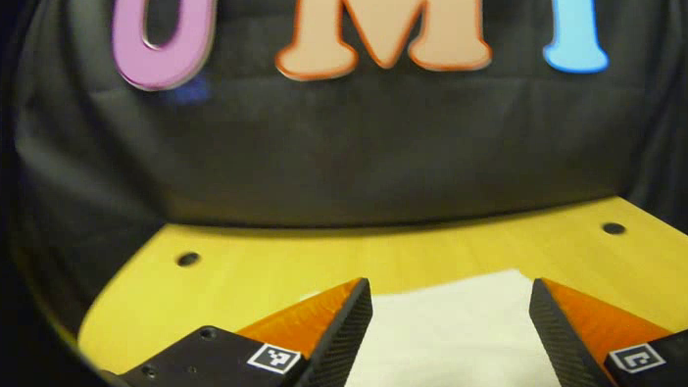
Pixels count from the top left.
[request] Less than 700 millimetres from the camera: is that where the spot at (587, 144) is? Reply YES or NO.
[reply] YES
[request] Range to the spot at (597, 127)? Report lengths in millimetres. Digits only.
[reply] 463
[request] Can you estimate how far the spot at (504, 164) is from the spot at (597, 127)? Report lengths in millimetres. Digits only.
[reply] 237
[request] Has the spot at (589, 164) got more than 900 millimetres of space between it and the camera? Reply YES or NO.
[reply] NO
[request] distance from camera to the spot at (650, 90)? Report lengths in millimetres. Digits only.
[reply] 428
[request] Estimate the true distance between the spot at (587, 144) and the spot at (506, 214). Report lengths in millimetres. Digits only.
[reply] 241
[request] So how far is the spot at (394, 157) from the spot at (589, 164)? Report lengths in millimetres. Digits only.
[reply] 418
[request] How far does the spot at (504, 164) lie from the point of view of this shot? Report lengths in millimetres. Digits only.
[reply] 502
